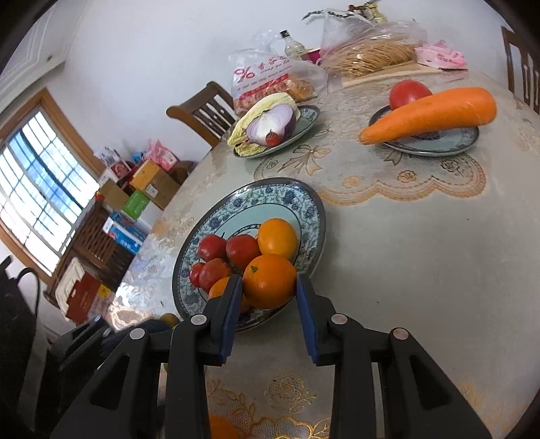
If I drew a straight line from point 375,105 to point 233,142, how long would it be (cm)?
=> Straight line: 26.4 centimetres.
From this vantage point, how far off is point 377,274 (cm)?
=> Around 12.9 centimetres.
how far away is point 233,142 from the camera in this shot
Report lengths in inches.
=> It's about 14.1 inches away.
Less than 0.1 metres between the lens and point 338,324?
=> Yep.
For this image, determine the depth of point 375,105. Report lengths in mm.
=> Around 276 millimetres.
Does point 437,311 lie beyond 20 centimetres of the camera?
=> Nope.
